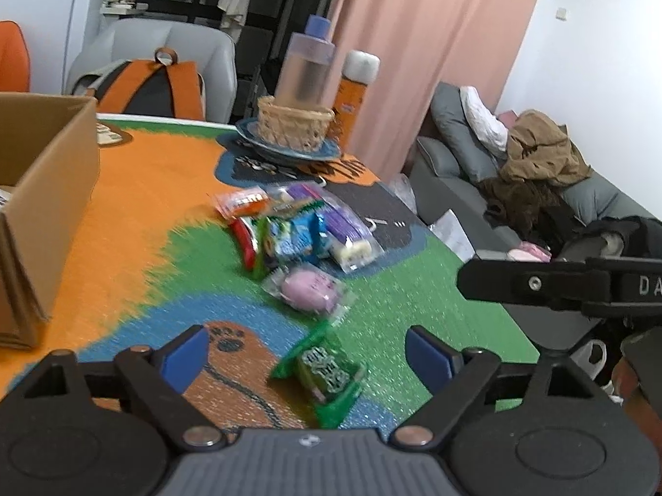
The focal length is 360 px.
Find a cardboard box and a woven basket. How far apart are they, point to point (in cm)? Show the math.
Cardboard box: at (24, 138), depth ≈ 25.3 cm
Woven basket: at (299, 129), depth ≈ 48.2 cm
Difference in the image plane ≈ 26.3 cm
Depth difference = 48.2 − 25.3 = 22.9 cm
Distance = √(difference in the image plane² + depth difference²) = √(26.3² + 22.9²) = 34.9 cm
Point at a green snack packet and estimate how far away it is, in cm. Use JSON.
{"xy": [318, 361], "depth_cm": 19.9}
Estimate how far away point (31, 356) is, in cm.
16.3
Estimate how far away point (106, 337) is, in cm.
19.8
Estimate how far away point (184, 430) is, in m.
0.060
